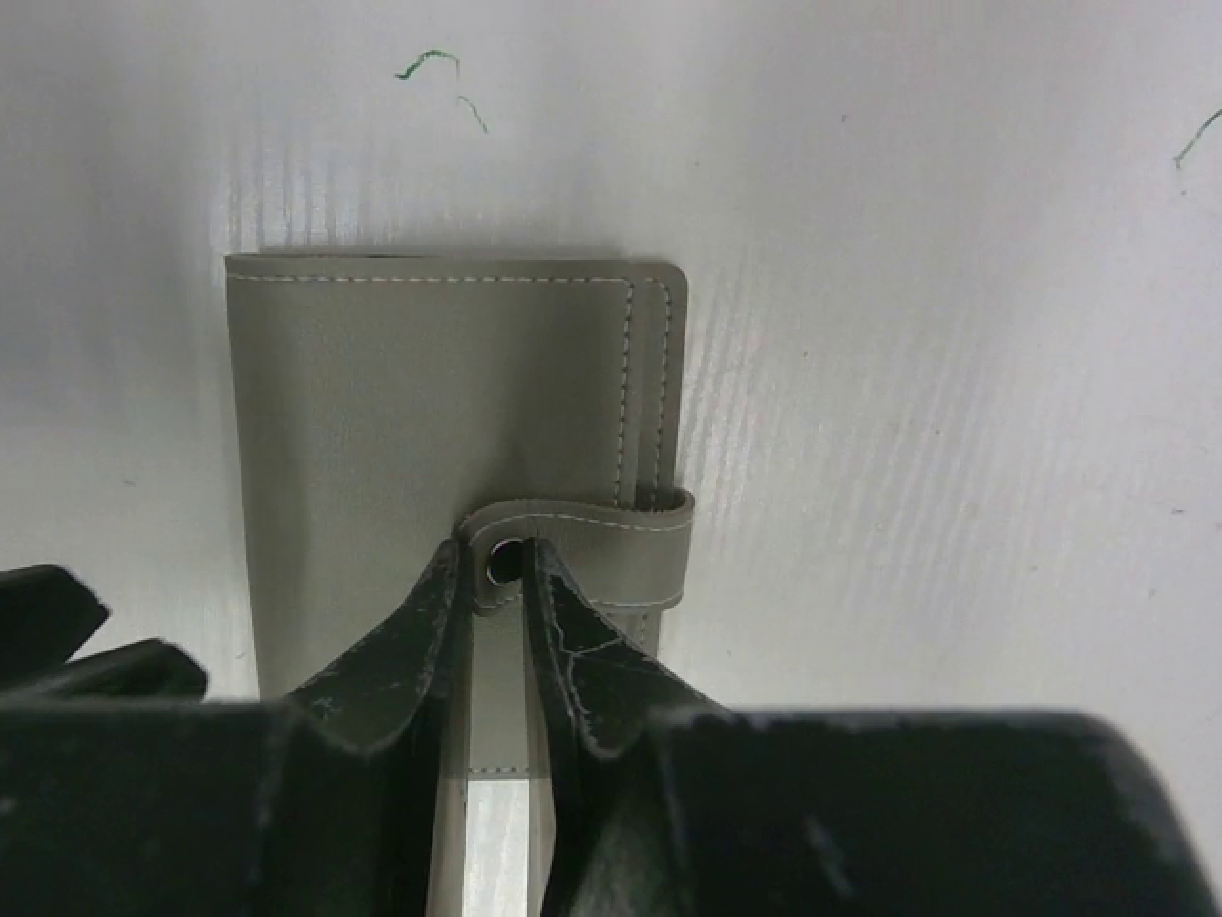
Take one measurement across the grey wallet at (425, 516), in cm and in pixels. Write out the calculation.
Real size ≈ 8.6 cm
Opposite edges: (245, 516), (690, 516)
Apparent size = 690 - 245 = 445 px
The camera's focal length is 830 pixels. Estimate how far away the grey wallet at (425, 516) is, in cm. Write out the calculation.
Depth = focal length * real size / apparent size = 830 * 8.6 / 445 = 16.0 cm
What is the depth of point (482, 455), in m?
0.156
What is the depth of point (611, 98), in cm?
14.2
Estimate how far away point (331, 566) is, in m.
0.164
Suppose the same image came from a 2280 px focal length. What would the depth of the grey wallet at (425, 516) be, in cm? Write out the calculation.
Depth = focal length * real size / apparent size = 2280 * 8.6 / 445 = 44.1 cm
